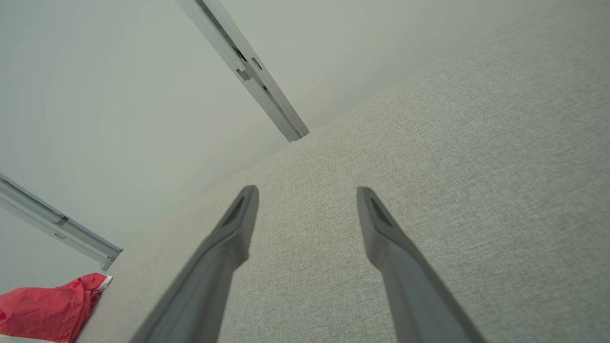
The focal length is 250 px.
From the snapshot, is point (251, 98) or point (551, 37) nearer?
point (551, 37)

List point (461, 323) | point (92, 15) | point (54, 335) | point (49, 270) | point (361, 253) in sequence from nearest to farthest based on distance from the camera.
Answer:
point (461, 323) < point (361, 253) < point (54, 335) < point (92, 15) < point (49, 270)

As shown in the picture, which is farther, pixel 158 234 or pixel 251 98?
pixel 251 98

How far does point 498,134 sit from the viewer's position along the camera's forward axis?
0.218 m

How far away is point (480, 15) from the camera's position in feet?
1.932

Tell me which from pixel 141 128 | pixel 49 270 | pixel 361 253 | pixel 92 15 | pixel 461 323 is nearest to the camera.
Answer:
pixel 461 323

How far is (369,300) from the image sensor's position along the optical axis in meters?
0.181

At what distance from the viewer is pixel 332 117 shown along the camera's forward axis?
0.740 metres

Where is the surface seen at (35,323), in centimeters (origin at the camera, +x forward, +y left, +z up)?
(37.0, 44.3, -25.0)

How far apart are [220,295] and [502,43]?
422 mm

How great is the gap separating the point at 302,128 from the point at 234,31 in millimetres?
313

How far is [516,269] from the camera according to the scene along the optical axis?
14.8 cm

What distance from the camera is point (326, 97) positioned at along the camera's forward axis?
70.8 centimetres

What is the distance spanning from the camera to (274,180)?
14.92 inches

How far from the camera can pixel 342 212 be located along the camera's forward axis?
252 millimetres

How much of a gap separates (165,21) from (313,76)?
39.1 cm

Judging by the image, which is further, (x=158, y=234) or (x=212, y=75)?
(x=212, y=75)

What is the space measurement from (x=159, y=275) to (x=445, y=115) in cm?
45.4

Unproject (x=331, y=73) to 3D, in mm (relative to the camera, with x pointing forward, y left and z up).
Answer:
(669, -71, 263)

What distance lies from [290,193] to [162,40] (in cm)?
57.8

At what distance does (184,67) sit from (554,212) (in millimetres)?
756

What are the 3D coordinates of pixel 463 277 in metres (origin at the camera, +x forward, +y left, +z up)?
(0.160, -0.102, -0.068)

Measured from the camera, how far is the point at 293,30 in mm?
610
